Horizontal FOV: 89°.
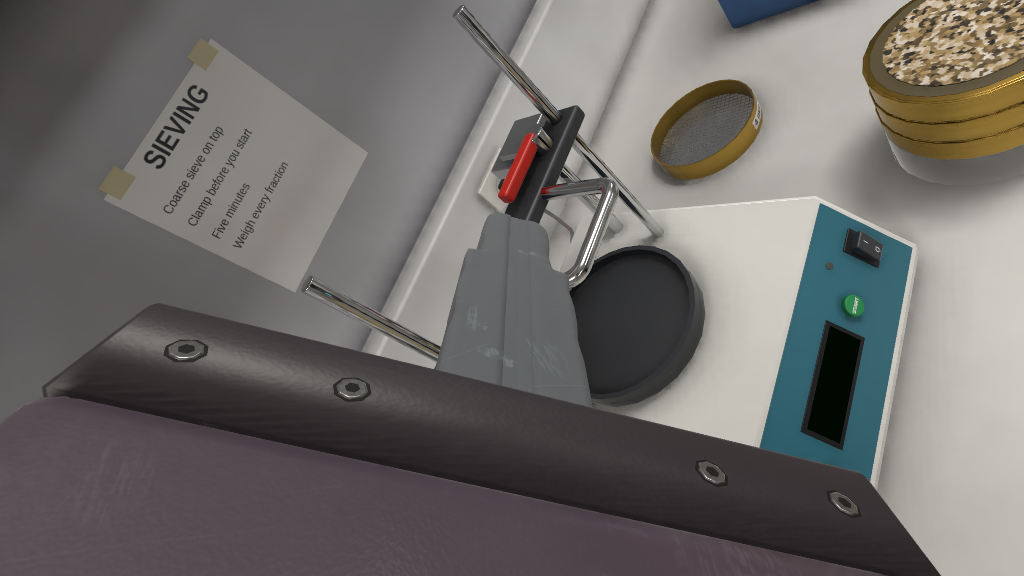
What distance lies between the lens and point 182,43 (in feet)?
1.844

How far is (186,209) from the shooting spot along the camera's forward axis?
57.0cm

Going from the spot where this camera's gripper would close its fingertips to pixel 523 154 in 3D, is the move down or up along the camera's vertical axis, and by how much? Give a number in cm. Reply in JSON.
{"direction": "up", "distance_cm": 9.6}

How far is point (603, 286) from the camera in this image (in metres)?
0.569

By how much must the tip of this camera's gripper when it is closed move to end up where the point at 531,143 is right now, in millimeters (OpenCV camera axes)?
(17, -106, 249)

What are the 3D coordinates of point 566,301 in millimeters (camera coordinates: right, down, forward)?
(14, 3, 132)

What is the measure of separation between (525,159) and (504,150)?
0.058 metres

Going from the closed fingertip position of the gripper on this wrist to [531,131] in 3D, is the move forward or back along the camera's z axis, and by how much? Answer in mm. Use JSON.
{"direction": "forward", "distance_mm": 257}

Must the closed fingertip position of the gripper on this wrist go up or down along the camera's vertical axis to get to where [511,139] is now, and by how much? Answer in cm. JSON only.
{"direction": "up", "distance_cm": 12.9}

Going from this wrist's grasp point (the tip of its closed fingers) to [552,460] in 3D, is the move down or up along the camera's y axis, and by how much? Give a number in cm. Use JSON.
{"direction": "down", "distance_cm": 3.6}

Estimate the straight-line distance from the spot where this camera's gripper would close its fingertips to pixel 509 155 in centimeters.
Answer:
30.7

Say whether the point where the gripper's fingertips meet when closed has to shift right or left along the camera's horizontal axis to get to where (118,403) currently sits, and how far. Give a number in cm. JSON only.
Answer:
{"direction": "left", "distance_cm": 4.1}

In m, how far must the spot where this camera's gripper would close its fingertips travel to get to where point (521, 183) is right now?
0.254

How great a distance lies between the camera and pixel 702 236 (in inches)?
20.94

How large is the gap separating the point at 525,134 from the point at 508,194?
0.210 feet

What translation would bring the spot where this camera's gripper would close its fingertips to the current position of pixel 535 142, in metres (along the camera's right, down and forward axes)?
(0.021, -0.107, 0.250)

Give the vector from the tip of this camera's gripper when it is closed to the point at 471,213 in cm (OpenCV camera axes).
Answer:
(-5.8, -9.5, 57.8)

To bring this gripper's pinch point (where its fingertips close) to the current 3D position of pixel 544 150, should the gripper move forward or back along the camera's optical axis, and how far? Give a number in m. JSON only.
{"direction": "forward", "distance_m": 0.257}

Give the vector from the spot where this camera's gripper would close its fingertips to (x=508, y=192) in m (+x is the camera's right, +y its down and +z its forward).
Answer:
(-0.002, -0.063, 0.234)
